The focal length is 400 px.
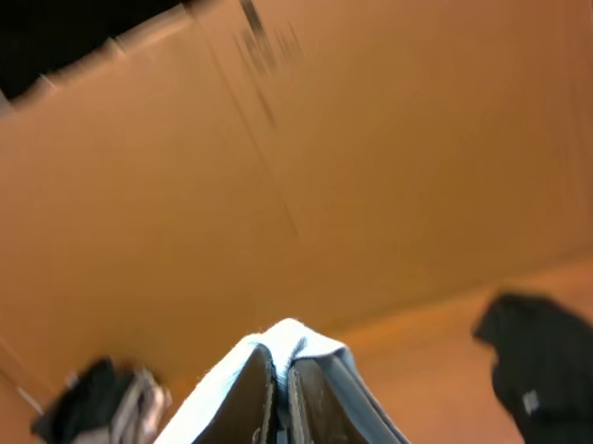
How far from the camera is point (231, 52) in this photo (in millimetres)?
718

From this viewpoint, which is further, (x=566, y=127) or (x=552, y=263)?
(x=552, y=263)

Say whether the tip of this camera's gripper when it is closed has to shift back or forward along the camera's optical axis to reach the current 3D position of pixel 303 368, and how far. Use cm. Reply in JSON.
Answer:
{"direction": "back", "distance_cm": 1.7}

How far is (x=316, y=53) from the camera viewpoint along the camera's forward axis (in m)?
0.724

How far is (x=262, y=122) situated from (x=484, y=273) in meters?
0.614

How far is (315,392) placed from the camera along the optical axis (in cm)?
6.8

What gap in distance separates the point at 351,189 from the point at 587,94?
470 millimetres

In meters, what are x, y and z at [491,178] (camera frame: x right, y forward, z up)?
(0.399, 0.836, 0.090)

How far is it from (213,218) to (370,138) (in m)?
0.365

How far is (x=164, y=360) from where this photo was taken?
1.036 m

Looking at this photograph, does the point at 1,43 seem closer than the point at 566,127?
No

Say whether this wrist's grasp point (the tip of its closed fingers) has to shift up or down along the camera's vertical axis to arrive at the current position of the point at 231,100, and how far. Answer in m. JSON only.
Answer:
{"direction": "up", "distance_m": 0.265}

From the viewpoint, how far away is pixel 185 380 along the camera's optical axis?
3.482 ft

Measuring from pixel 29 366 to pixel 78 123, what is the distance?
2.330 ft

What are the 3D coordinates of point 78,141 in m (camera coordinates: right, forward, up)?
(-0.429, 0.767, 0.159)

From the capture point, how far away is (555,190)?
0.852 m

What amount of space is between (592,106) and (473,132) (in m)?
0.220

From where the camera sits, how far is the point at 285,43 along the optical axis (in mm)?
716

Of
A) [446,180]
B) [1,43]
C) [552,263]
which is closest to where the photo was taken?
[446,180]

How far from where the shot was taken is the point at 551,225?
888mm

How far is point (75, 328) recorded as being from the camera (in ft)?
3.212

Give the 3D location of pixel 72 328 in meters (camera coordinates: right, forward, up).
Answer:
(-0.562, 0.979, -0.268)

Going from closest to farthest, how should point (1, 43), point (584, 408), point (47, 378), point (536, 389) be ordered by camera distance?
point (584, 408) < point (536, 389) < point (47, 378) < point (1, 43)

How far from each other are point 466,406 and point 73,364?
948 mm

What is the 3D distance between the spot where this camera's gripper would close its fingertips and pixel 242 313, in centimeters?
90.8

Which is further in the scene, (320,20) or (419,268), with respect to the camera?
(419,268)

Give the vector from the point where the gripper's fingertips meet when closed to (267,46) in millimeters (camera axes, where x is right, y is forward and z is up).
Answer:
(-49, 622, 351)
